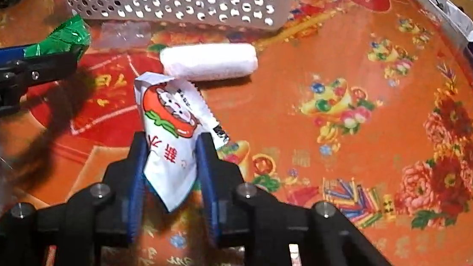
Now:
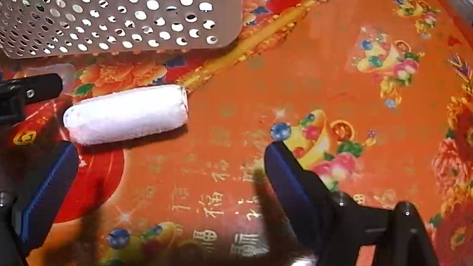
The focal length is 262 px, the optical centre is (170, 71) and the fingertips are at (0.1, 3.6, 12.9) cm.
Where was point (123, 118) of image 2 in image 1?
[211, 61]
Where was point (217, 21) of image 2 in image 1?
[275, 9]
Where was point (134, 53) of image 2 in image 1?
[200, 27]
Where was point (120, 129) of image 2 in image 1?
[208, 69]
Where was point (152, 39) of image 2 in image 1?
[223, 15]
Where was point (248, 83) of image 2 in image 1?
[292, 56]
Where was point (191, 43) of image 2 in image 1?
[253, 22]
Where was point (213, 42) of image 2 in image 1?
[269, 24]
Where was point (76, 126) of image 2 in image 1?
[170, 63]
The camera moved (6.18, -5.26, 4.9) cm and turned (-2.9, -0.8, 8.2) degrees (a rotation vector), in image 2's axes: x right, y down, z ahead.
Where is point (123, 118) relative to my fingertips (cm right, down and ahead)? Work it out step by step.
In image 1: (211, 61)
Lens distortion: small
Corrected for the turn = (211, 61) rotated by (2.9, 0.8, -8.2) degrees = (212, 42)
Parallax in x = 212 − 123 = 89 px
Pixels from centre = 212 − 170 = 42 px
Depth = (focal length × move right − pixels from centre × move ahead) ÷ parallax = (262 × 6.18 − 42 × 4.9) ÷ 89 = (1619.16 − 205.8) ÷ 89 = 1413.36 ÷ 89 = 15.9 cm
Right of the camera = (x − centre x) × depth ÷ focal length = (123 − 170) × 15.9 ÷ 262 = -2.9 cm
Down from the camera = (y − centre y) × depth ÷ focal length = (118 − 71) × 15.9 ÷ 262 = 2.9 cm
Offset = (right, down, depth) − fingertips = (-2.9, 2.9, 15.9) − (0.1, 3.6, 12.9) = (-3.0, -0.7, 3.0) cm
Between the fingers? no
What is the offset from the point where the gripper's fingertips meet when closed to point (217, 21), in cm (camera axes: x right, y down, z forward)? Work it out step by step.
In image 1: (275, 9)
Lens distortion: too large to triangulate
Depth by eye ≈ 18.3 cm
Right of the camera = (x − centre x) × depth ÷ focal length = (217 − 170) × 18.3 ÷ 262 = 3.3 cm
Down from the camera = (y − centre y) × depth ÷ focal length = (21 − 71) × 18.3 ÷ 262 = -3.5 cm
Offset = (right, down, depth) − fingertips = (3.3, -3.5, 18.3) − (0.1, 3.6, 12.9) = (3.2, -7.1, 5.4) cm
Between the fingers? no
